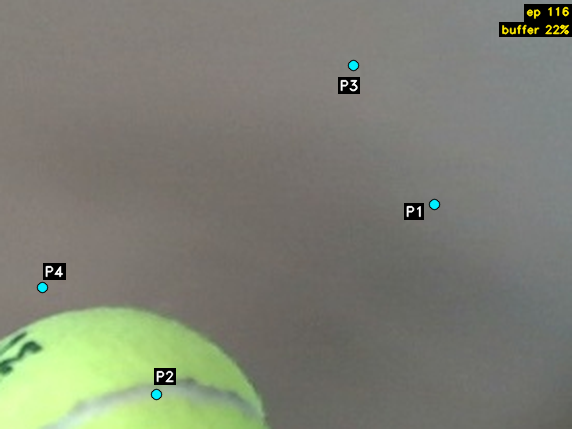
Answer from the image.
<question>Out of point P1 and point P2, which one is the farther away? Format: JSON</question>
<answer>{"estimate": "point P1"}</answer>
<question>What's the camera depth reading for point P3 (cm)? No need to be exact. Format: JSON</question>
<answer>{"estimate_cm": 30}</answer>
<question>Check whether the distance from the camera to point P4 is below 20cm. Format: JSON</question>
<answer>{"estimate": false}</answer>
